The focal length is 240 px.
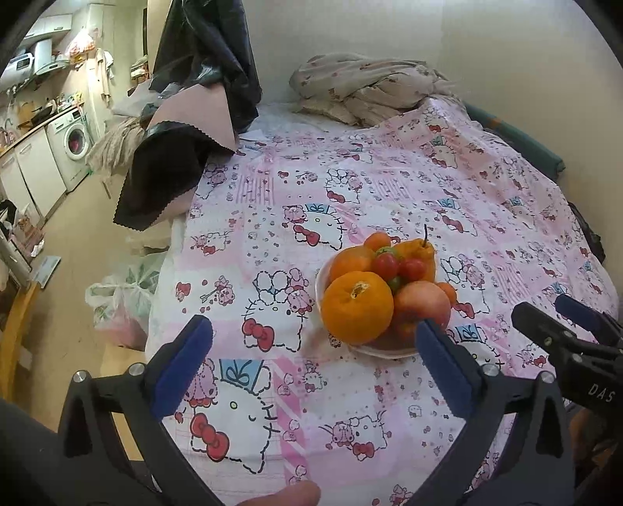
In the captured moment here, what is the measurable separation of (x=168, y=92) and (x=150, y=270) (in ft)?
1.998

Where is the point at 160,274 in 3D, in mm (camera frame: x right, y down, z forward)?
(-262, 43, 350)

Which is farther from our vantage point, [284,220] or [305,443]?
[284,220]

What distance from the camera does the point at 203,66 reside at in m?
0.622

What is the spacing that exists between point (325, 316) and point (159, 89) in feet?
3.187

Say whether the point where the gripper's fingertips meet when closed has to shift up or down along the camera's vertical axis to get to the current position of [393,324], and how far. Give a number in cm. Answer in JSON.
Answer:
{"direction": "down", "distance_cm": 5.2}

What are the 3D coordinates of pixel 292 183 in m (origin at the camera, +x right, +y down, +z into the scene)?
(-0.047, -0.152, 0.542)

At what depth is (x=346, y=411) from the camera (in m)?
0.222

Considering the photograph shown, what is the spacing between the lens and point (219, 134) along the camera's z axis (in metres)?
0.466

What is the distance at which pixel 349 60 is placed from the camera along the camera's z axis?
91.3 cm

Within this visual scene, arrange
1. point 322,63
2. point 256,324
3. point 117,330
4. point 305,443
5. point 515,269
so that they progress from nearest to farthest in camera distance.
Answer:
point 305,443
point 256,324
point 515,269
point 117,330
point 322,63

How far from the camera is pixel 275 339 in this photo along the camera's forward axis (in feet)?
0.899

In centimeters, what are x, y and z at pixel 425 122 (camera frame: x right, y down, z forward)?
(42.0, -47.5, 73.6)

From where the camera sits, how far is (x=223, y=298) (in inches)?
12.51

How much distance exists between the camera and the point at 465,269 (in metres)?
0.391

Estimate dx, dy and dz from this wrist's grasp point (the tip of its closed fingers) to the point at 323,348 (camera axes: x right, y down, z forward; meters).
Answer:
(0.014, 0.088, 0.149)

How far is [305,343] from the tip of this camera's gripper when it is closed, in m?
0.167

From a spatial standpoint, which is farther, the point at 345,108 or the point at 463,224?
the point at 345,108

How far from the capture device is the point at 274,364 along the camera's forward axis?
0.254 meters

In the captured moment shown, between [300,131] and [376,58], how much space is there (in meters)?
0.594

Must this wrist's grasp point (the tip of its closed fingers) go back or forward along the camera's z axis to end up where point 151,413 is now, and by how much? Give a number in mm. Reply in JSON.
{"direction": "back", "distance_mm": 87}

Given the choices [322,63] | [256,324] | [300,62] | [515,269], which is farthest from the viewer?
[300,62]

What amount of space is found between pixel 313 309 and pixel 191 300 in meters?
0.177

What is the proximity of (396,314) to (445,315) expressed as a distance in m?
0.058

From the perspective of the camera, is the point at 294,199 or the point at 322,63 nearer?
the point at 294,199

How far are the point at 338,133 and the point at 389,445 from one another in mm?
959

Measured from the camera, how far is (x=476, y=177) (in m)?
0.643
